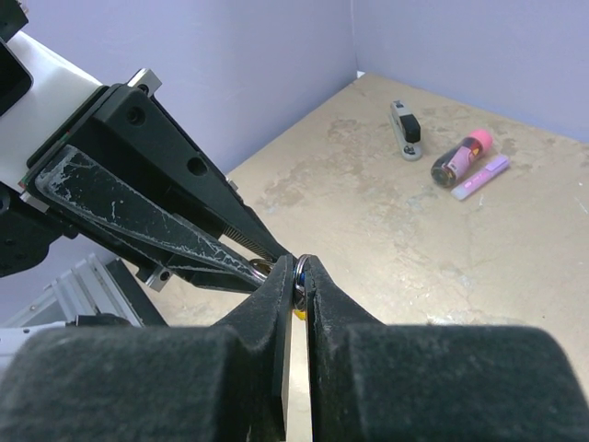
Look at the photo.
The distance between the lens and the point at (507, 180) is 24 in.
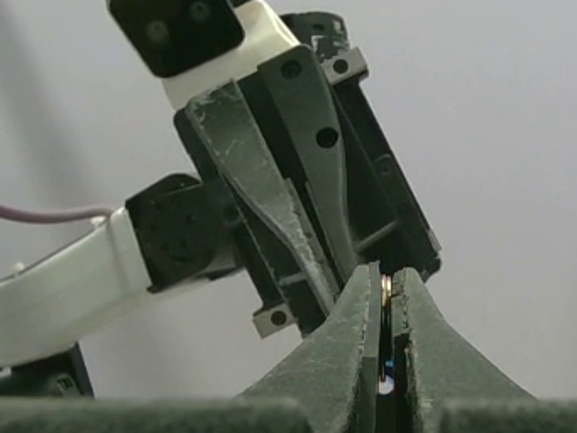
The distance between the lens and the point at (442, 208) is 29 in.
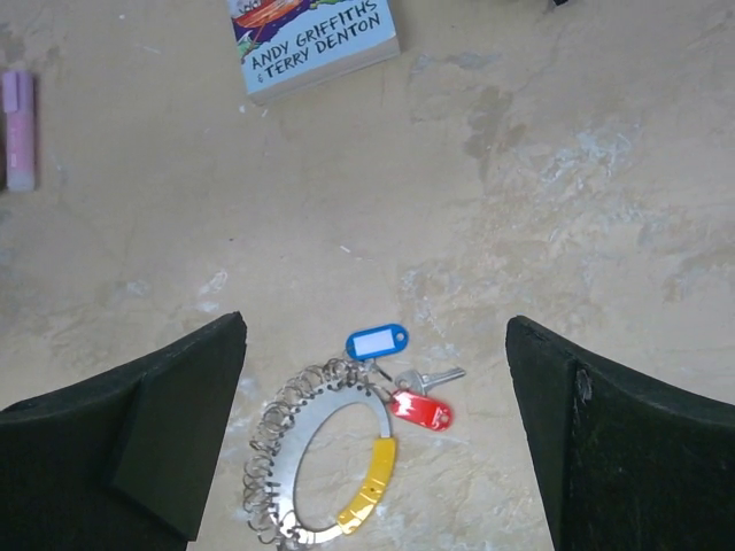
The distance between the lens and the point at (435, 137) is 14 in.
